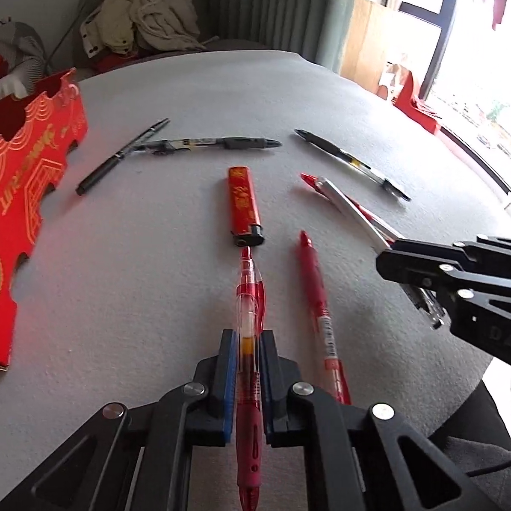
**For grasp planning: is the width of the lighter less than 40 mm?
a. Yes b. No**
a

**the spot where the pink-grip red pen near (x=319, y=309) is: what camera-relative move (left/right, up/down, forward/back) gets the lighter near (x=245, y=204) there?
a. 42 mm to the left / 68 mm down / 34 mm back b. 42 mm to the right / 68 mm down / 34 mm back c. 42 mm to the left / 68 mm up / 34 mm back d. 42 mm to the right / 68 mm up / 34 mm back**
b

